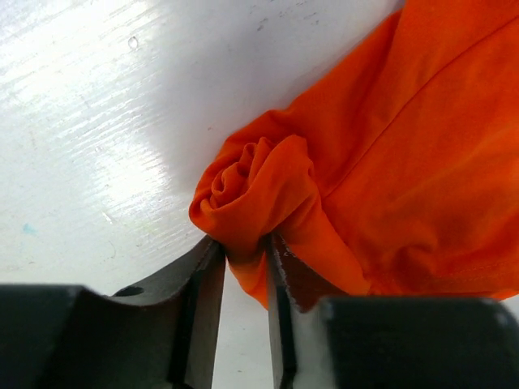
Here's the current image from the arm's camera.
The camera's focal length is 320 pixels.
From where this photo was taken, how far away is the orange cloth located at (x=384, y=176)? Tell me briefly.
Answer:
Its depth is about 16.2 cm.
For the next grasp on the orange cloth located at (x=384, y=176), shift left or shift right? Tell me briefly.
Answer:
Right, as far as I can tell.
